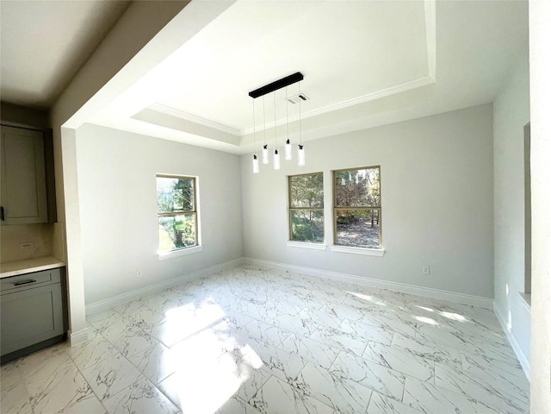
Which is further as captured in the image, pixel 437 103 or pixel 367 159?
pixel 367 159

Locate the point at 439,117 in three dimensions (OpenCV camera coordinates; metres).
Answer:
(2.26, -1.23, 3.06)

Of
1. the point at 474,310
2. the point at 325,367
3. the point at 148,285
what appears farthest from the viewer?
the point at 148,285

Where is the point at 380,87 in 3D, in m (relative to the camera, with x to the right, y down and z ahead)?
(1.33, -1.51, 2.80)

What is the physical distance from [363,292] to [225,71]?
3507mm

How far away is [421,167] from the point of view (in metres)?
3.21

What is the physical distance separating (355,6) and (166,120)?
2.73 meters

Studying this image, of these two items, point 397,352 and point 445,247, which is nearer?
point 397,352

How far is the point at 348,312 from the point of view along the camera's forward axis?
2.85 meters

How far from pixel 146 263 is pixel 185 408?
8.16ft

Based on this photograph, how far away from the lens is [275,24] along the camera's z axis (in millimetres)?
1544

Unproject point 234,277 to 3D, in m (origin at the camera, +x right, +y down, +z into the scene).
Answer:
(-0.80, 1.37, 4.32)

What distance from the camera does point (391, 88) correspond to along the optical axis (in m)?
2.82

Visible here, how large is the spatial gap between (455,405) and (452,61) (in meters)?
2.66

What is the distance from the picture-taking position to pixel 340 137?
12.7ft

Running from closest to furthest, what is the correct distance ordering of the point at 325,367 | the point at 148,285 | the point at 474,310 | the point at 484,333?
the point at 325,367 < the point at 484,333 < the point at 474,310 < the point at 148,285

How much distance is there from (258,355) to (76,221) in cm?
239

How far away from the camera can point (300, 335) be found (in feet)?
7.88

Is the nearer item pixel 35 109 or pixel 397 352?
pixel 397 352

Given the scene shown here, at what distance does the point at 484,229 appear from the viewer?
112 inches

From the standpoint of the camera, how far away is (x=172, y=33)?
1.21m

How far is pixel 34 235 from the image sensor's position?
2.61 metres

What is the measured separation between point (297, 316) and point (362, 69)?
296 centimetres
